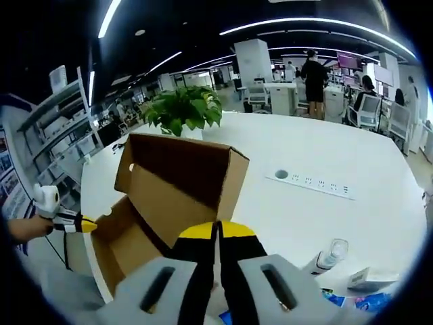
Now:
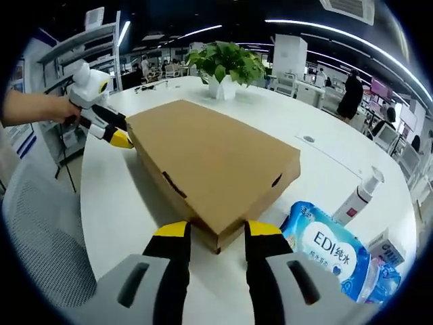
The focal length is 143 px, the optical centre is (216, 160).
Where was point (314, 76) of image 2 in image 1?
[282, 71]
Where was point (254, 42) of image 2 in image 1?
[217, 58]
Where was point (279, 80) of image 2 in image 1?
[249, 89]
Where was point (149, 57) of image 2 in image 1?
[123, 100]
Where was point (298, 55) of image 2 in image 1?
[260, 56]
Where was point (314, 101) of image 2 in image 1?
[289, 97]
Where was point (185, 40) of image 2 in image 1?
[152, 75]
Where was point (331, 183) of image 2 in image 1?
[307, 227]
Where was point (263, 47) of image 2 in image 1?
[227, 59]
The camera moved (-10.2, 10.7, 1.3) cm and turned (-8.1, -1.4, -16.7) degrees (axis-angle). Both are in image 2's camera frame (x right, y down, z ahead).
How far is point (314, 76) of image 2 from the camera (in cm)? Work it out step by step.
Match in image 1: (282, 71)
Lens distortion: too large to triangulate
Depth by eye ≈ 360.9 cm
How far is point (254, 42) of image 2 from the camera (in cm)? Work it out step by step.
Match in image 1: (217, 58)
Lens distortion: too large to triangulate
Depth by eye ≈ 434.8 cm
